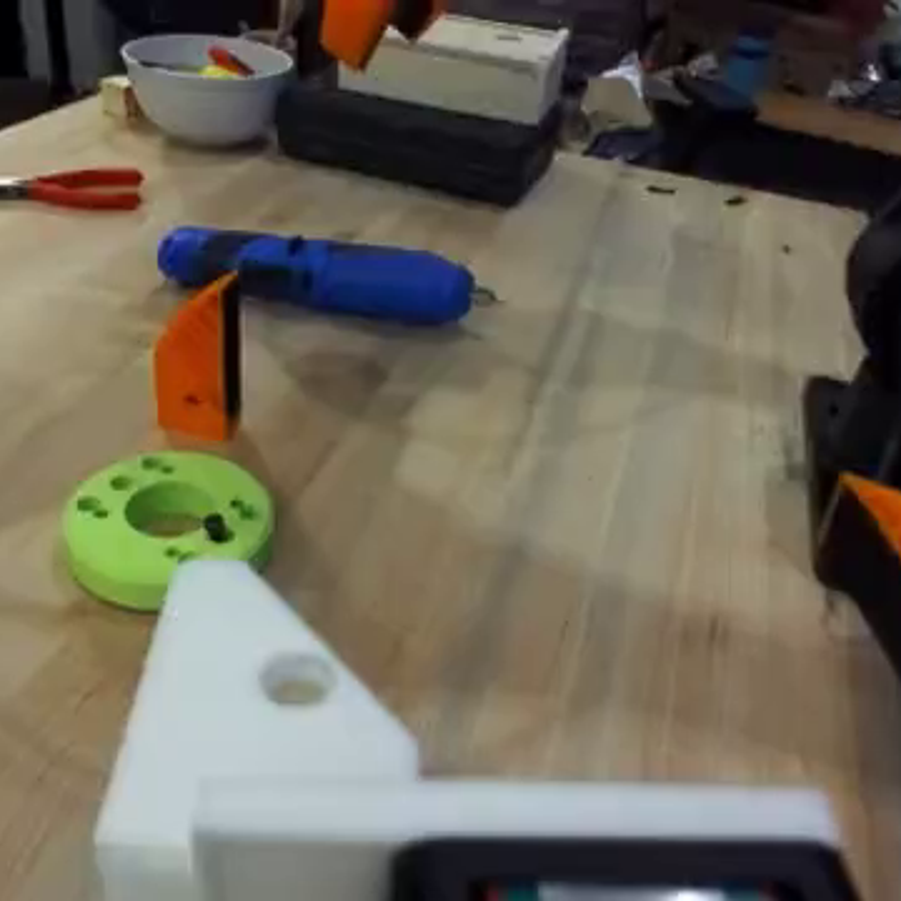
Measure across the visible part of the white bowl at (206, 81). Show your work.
True span: about 12.8 cm
Opposite edges: (133, 90), (281, 90)
Span in the image = 281 - 133 = 148 px
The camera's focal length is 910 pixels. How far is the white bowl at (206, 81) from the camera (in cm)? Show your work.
Depth = focal length * true span / span in the image = 910 * 12.8 / 148 = 78.7 cm
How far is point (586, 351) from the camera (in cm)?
59.4
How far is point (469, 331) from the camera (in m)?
0.599
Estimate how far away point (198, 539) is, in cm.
37.8
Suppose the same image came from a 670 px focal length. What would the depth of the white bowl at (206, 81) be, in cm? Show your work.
Depth = focal length * true span / span in the image = 670 * 12.8 / 148 = 57.9 cm
